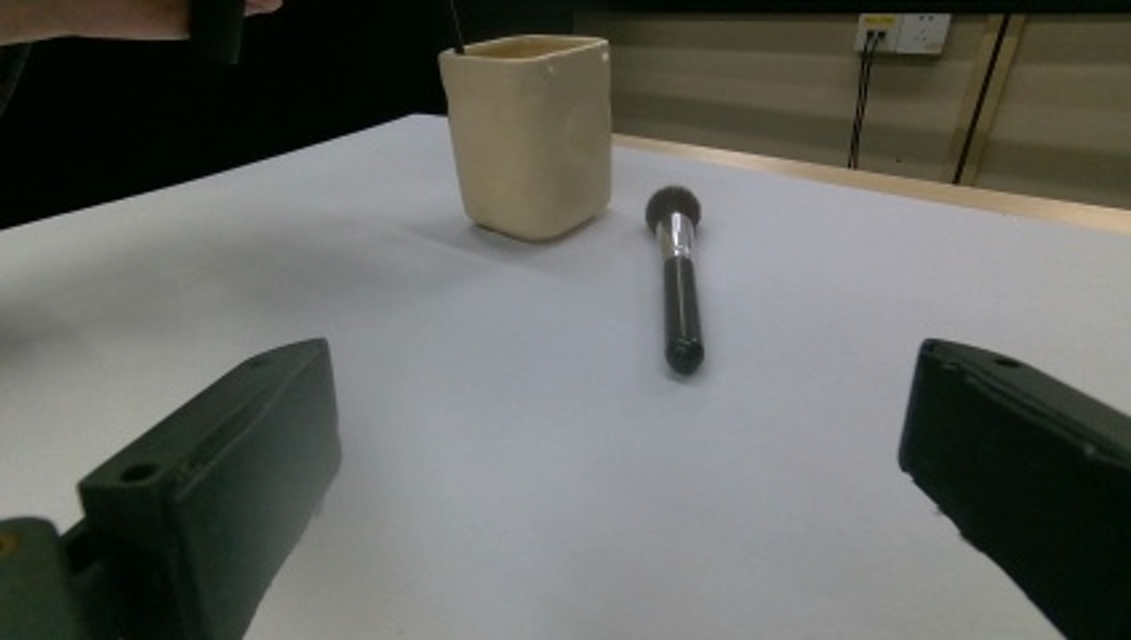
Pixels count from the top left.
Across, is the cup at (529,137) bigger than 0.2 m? No.
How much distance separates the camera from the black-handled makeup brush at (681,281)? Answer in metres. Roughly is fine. 0.28
